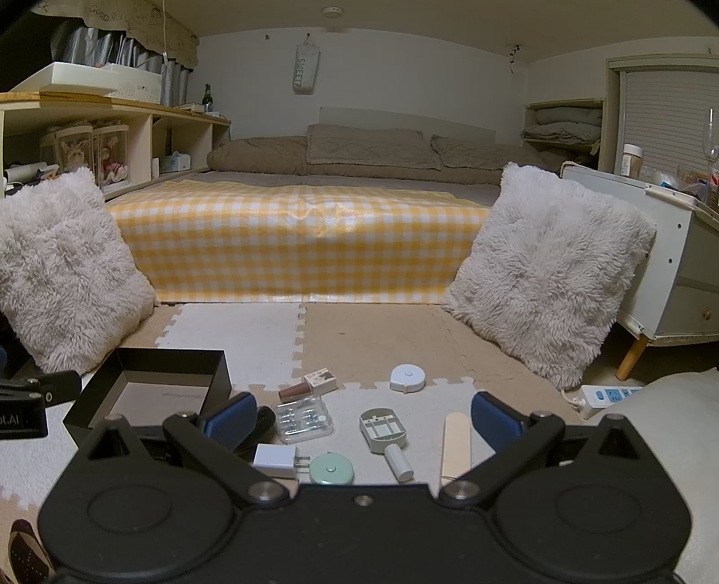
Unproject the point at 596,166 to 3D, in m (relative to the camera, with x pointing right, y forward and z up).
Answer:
(1.357, 1.497, 0.858)

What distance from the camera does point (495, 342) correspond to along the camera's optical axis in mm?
617

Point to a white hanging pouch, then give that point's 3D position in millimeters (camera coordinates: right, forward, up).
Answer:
(305, 68), at (-362, 1567, 1431)

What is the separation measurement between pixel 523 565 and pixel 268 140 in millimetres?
1966

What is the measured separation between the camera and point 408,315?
72.0 cm

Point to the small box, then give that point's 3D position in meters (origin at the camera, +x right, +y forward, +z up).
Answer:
[322,378], at (-0.064, 0.477, -0.098)

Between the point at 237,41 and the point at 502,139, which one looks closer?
the point at 237,41

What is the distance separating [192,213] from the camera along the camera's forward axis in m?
0.60

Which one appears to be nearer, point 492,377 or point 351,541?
point 351,541

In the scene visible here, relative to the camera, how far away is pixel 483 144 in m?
1.82

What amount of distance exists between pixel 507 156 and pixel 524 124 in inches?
17.45

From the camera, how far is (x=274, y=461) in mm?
334

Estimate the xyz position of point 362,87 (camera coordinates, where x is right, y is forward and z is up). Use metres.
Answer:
(-0.027, 1.718, 1.372)

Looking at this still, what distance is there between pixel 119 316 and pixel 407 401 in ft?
1.79

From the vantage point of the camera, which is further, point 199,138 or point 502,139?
point 502,139

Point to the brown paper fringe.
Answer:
(135, 20)

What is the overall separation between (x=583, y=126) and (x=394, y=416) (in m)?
1.84

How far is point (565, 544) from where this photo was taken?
36mm

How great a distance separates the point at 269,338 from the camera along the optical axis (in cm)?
60.5

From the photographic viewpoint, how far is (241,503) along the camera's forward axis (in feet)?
0.17
